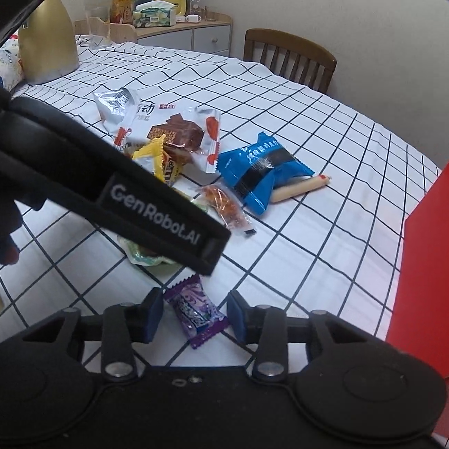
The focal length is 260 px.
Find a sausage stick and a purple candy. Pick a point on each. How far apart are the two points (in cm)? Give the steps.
Sausage stick: at (301, 188), depth ≈ 21.8 cm
Purple candy: at (196, 311), depth ≈ 14.8 cm
Gap across the image ≈ 13.0 cm
Depth gap = 21.8 - 14.8 = 7.0 cm
Straight-line distance = sqrt(gap across the image^2 + depth gap^2) = sqrt(13.0^2 + 7.0^2) = 14.8 cm
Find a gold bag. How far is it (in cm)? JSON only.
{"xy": [47, 48], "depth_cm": 36.3}
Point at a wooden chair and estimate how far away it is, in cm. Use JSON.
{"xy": [289, 55], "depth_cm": 81.8}
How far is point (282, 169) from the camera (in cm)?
19.7
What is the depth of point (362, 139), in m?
0.305
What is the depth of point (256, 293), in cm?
16.7
